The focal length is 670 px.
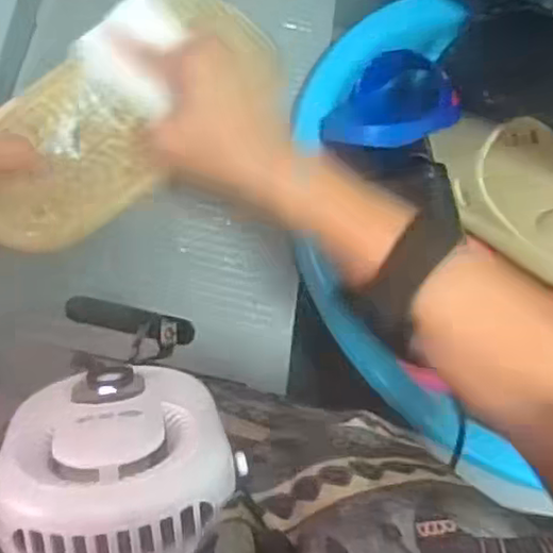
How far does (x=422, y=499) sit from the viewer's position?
0.703ft

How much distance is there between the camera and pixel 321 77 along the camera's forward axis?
58.2cm

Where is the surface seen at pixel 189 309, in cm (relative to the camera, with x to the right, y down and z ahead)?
(-7.0, 2.5, 51.1)

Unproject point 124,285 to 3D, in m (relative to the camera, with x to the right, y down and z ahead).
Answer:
(-0.121, 0.006, 0.508)

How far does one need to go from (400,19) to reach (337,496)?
1.701 feet

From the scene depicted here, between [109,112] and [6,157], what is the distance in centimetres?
9.2

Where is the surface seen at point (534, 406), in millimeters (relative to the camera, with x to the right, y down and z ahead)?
(115, 59, 338)

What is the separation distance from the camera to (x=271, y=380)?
1.654 ft

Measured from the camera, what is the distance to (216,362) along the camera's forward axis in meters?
0.502

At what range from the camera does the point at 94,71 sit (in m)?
0.408

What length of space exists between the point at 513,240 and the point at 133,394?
17.89 inches

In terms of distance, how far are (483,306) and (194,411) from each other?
0.163 m

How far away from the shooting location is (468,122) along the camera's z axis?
0.661 meters

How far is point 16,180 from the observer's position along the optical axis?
389 millimetres

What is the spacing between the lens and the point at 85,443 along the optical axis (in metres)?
0.226

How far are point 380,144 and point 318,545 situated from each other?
0.401 meters

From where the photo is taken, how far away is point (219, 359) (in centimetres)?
50.2
